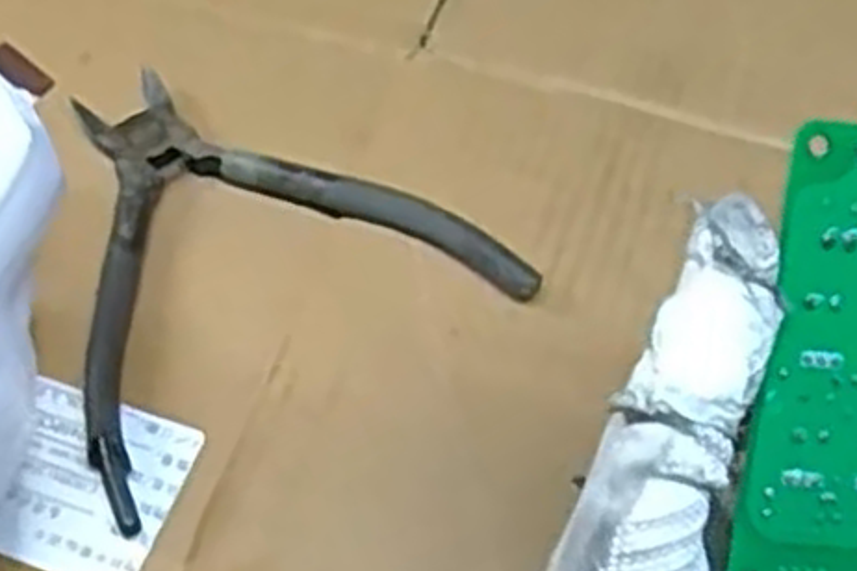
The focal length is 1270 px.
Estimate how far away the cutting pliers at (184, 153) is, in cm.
37.4
